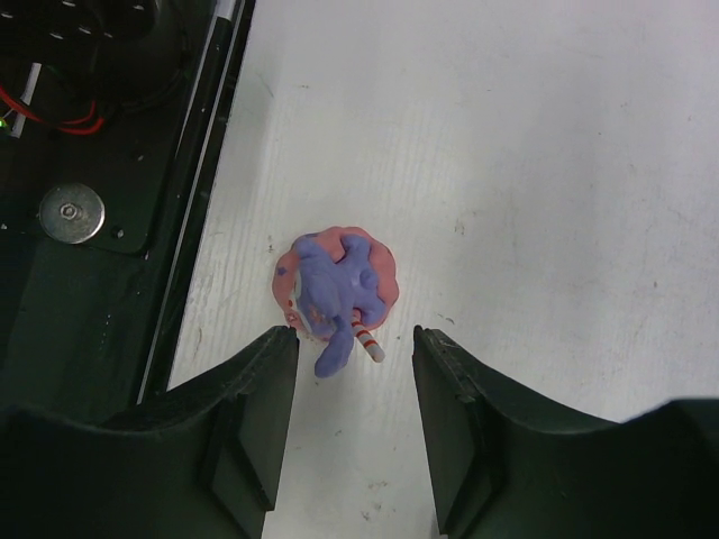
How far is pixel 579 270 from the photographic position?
0.263 meters

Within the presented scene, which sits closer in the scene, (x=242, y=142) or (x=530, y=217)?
(x=242, y=142)

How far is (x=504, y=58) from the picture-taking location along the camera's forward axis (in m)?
0.267

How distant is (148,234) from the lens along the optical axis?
0.731 ft

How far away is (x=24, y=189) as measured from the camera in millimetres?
215

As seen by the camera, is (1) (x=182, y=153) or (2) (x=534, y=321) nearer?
(1) (x=182, y=153)

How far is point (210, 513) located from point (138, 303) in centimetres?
17.2

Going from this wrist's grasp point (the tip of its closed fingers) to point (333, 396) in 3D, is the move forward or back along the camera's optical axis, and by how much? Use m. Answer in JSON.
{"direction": "forward", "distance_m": 0.087}

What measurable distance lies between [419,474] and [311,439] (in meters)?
0.062

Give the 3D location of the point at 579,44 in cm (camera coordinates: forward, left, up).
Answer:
(27.5, -14.0, 14.1)

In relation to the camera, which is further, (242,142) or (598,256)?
(598,256)

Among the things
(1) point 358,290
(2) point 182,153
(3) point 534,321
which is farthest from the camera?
(3) point 534,321

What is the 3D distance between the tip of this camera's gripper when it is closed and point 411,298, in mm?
103

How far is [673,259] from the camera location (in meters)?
0.273

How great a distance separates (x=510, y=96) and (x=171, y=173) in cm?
20.0

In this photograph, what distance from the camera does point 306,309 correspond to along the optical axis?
0.187m

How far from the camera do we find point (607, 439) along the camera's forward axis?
0.045 metres

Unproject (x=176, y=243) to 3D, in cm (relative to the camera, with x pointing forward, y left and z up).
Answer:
(23.2, 9.5, 1.3)

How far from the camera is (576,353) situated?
0.847 feet

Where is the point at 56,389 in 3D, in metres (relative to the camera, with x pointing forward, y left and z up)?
(0.216, 0.148, -0.060)

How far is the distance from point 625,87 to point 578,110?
38 millimetres

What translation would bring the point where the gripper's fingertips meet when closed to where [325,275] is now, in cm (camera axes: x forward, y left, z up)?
(4.2, 1.1, 1.5)

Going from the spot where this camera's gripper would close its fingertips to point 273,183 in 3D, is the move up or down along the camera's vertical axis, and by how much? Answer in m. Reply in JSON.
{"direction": "up", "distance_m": 0.065}

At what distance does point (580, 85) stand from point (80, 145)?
0.945 ft

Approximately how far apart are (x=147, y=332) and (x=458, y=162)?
0.194 m

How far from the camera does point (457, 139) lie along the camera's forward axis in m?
0.258

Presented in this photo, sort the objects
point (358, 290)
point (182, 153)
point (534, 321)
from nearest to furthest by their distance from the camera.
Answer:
point (358, 290)
point (182, 153)
point (534, 321)
